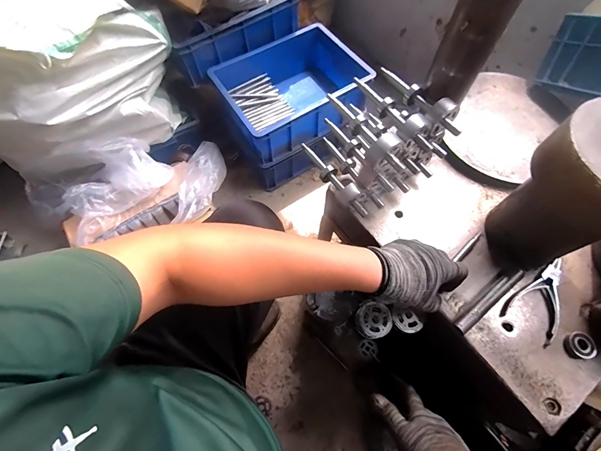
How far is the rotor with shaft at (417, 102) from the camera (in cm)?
47.1
